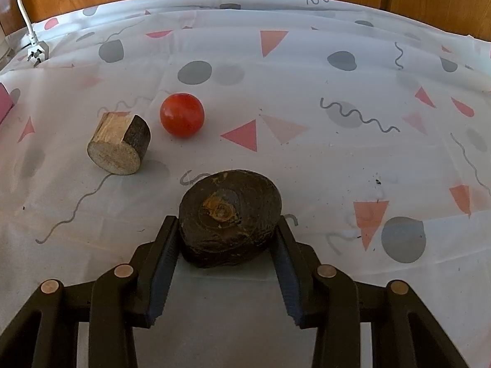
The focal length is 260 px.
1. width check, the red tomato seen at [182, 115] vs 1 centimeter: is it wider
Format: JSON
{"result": true}
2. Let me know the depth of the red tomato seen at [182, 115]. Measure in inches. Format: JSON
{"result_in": 6.2}
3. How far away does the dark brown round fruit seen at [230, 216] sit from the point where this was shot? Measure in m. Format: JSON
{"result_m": 0.104}
